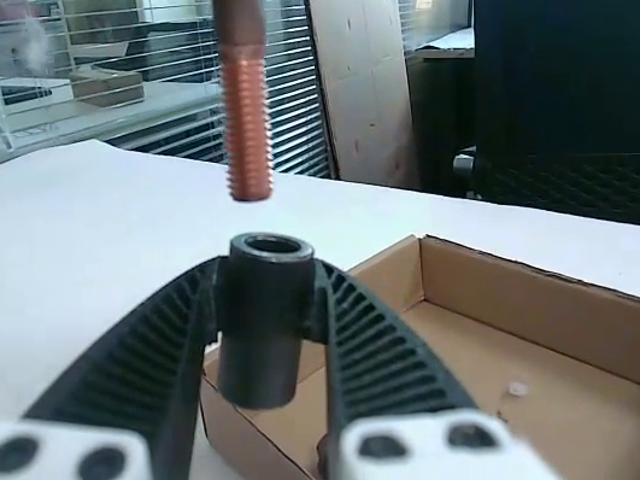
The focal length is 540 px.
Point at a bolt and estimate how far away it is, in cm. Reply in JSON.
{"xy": [246, 83], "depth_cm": 10.0}
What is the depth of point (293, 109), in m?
1.063
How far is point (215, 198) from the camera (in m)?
0.498
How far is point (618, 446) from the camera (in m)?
0.218
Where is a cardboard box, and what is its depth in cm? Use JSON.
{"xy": [547, 305], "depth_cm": 26.6}
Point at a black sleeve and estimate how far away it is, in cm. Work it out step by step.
Position in the image: (266, 317)
Edges: (257, 409), (269, 233)
Size in pixels = √((269 − 257)² + (409 − 233)²) = 176 px
True size ≈ 4.2 cm
Depth = focal length × true size ÷ size in pixels = 540 × 4.2 ÷ 176 = 12.9 cm
